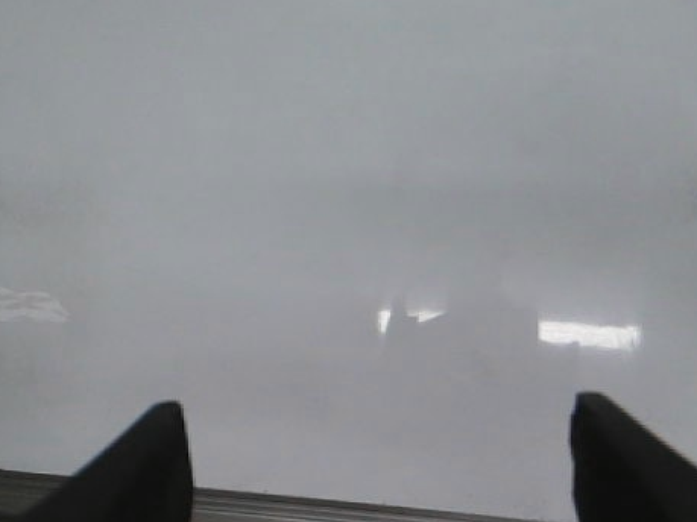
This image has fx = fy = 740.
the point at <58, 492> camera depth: 8.4 cm
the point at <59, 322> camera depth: 32.2 cm
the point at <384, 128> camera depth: 29.7 cm
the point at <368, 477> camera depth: 29.8 cm
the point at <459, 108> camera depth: 29.1 cm
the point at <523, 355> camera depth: 28.8 cm
